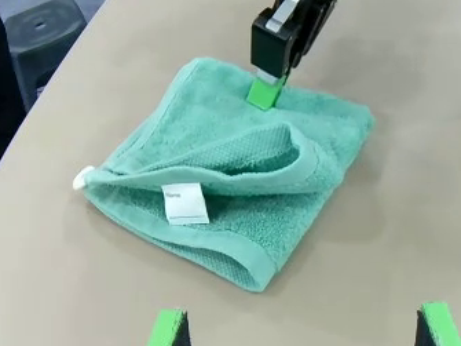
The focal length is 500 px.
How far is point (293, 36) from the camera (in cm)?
33.3
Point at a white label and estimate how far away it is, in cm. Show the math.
Position in the image: (183, 199)
Edge pixels: (182, 184), (187, 224)
Apparent size = sqrt((187 - 182)^2 + (224 - 184)^2) = 40 px
True size ≈ 2.8 cm
Depth = focal length * true size / apparent size = 500 * 2.8 / 40 = 35.0 cm
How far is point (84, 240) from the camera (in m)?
0.341
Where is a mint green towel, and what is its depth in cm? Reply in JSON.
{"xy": [269, 167], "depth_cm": 36.4}
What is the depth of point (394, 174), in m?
0.398
